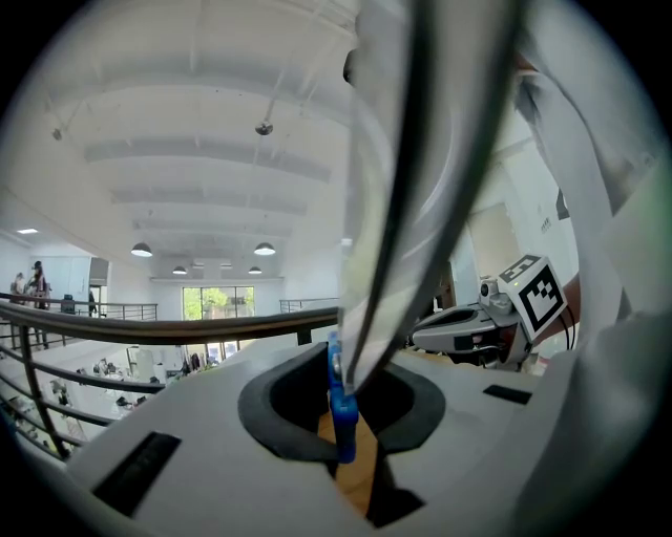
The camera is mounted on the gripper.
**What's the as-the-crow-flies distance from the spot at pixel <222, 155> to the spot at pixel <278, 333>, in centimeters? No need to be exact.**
Straight line: 414 cm.

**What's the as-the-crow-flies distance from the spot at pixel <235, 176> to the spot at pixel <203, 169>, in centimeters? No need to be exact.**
Straight line: 82 cm.

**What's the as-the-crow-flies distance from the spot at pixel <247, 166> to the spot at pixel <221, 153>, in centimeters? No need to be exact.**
Straight line: 69 cm.

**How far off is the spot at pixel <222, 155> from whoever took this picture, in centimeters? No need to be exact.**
Estimated at 264 cm.

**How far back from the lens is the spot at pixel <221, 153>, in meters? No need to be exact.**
2.58 m, roughly.

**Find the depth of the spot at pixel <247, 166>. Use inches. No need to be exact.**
Estimated at 124 in.

